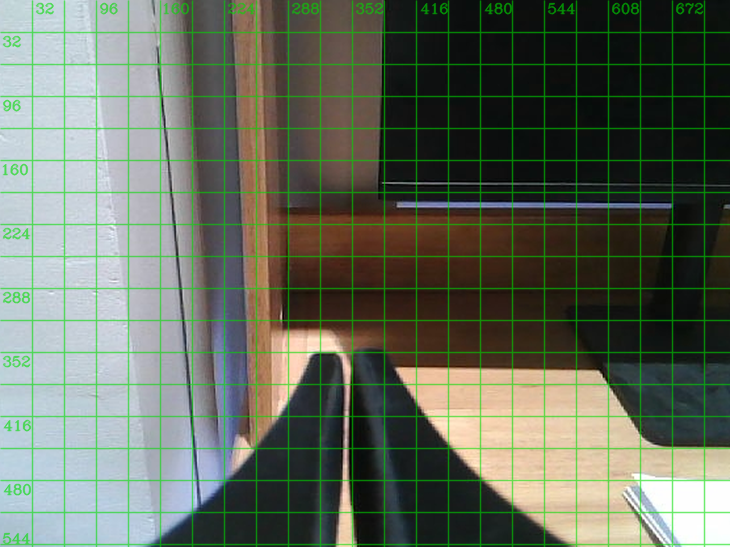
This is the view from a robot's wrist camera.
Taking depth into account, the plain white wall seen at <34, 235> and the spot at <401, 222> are 13.3 inches apart.
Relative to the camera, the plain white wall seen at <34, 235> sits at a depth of 13.3 inches.
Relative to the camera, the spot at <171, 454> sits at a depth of 17.6 inches.
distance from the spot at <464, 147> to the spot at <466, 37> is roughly 2.6 inches
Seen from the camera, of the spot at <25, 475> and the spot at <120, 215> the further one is the spot at <25, 475>.
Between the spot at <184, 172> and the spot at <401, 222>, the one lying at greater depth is the spot at <401, 222>.
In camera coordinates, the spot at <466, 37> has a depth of 14.9 inches.
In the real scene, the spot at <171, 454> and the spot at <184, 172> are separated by 7.6 inches, point to point.
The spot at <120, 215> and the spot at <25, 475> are 7.4 inches apart.
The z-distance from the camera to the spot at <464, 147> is 16.0 inches.
